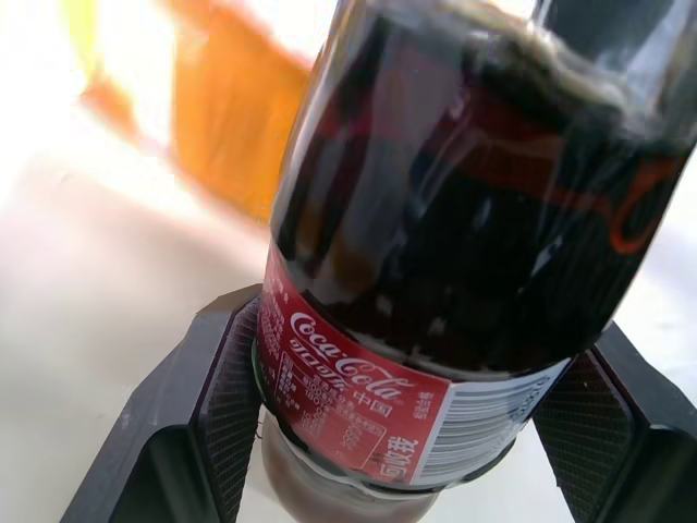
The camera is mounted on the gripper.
Does the gap between the lens and pixel 338,402 exceed 3 cm? Reply YES or NO. YES.
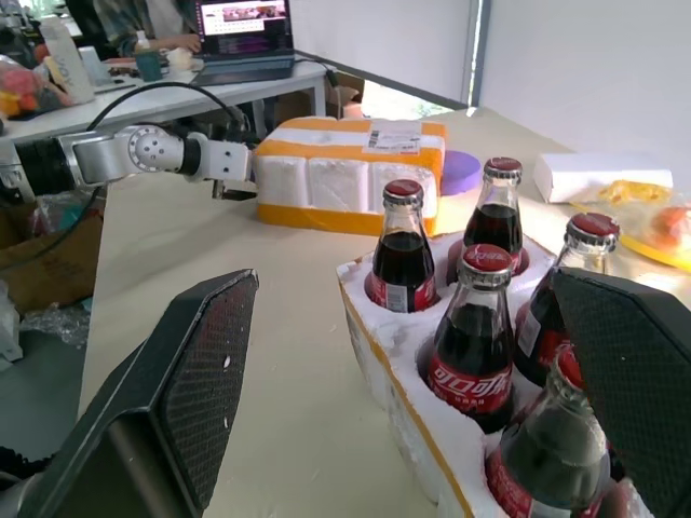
Does the gap between the lens and pixel 580,298 exceed 20 cm? Reply YES or NO. NO.
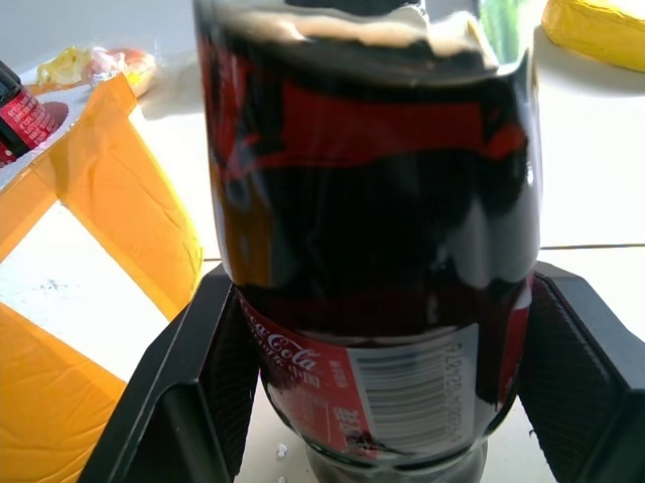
Does the gap between the lens and pixel 55,353 exceed 5 cm? Reply YES or NO. YES.
